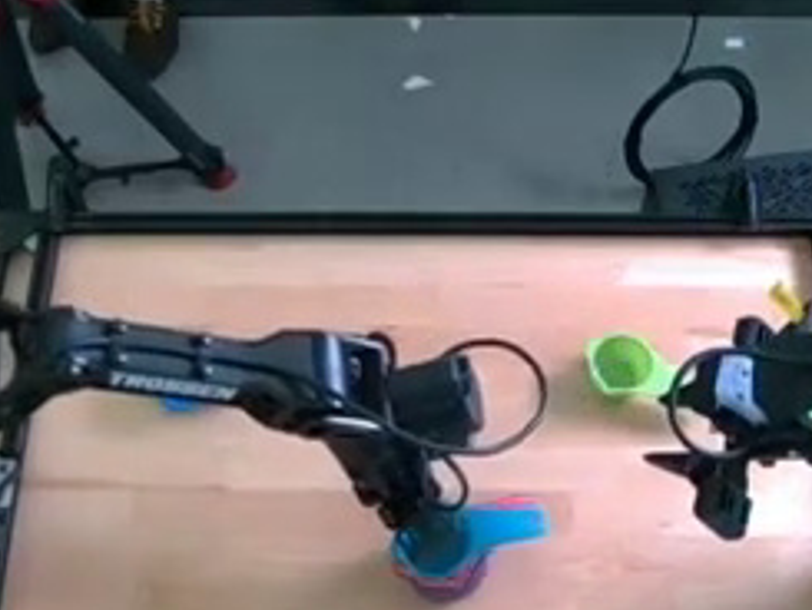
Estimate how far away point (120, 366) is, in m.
0.701
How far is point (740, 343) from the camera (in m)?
0.863
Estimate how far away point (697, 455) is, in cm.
84.0
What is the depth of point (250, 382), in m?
0.745
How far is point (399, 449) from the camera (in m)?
0.873
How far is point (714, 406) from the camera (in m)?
0.783
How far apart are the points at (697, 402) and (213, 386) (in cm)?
36.2
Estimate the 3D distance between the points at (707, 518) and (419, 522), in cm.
23.2
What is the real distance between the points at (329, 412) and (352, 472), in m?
0.117
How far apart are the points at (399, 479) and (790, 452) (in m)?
0.314
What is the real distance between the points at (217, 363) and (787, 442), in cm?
43.2
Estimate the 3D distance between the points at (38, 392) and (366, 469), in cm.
27.6
